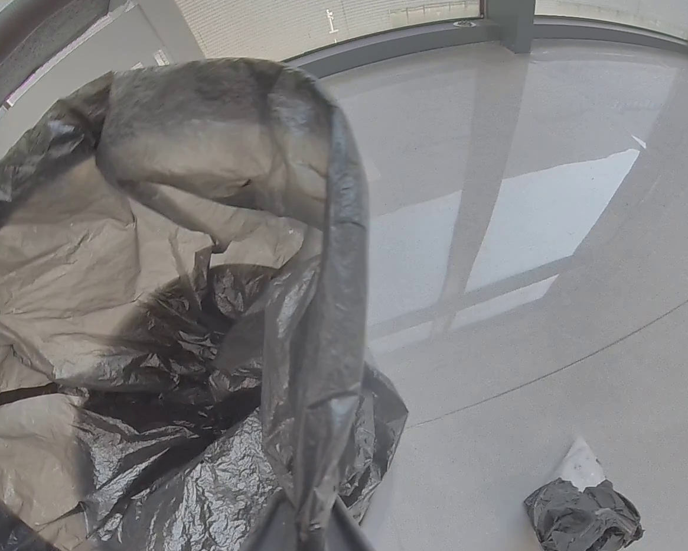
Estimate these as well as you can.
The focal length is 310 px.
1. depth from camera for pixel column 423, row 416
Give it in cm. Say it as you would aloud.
thirty-four centimetres
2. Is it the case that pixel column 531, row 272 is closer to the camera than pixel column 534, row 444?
no
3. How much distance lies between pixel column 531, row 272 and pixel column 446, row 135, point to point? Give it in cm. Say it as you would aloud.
thirty-four centimetres
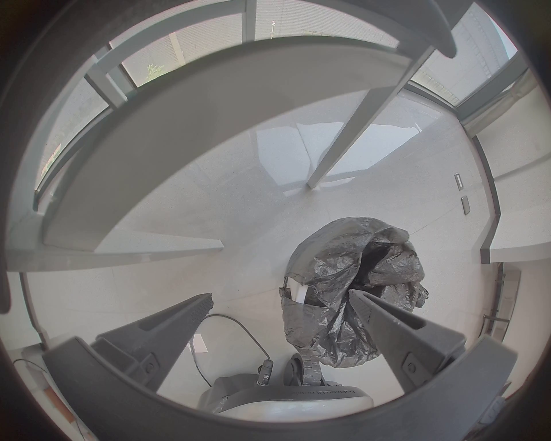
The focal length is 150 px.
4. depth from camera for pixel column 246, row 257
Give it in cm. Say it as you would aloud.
forty centimetres
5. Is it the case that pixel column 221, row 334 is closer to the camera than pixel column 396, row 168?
yes
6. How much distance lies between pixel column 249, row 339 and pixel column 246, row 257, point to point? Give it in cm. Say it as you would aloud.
twenty-five centimetres
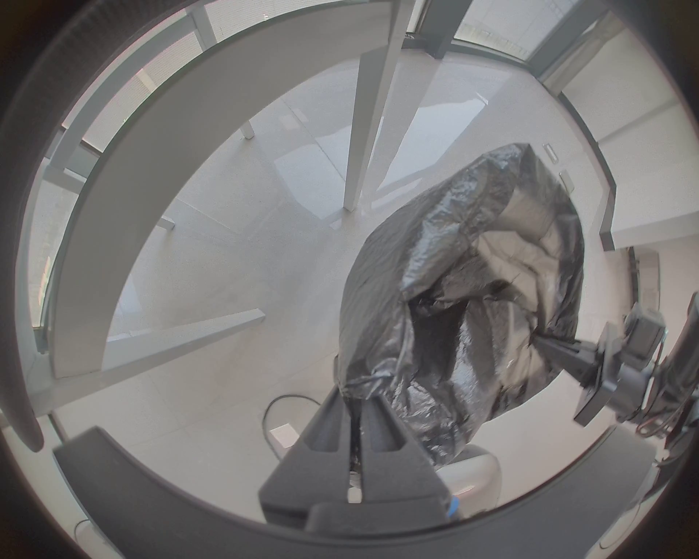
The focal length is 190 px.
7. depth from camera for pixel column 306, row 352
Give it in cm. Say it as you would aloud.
forty-one centimetres
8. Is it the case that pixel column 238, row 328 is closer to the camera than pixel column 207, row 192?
yes
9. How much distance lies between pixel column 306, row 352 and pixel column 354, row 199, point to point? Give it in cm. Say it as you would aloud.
thirty-five centimetres
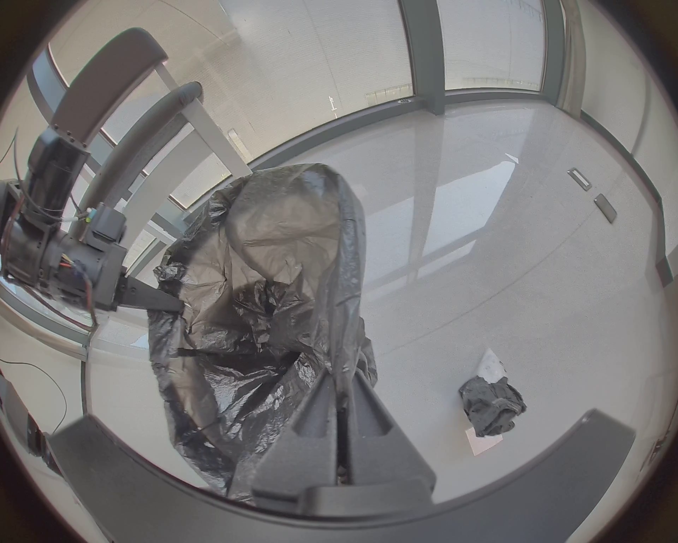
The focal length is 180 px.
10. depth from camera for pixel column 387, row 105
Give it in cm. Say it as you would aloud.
seventy centimetres
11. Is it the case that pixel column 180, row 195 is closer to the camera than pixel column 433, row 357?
no
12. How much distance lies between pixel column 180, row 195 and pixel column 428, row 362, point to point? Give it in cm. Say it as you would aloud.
one hundred twenty-seven centimetres
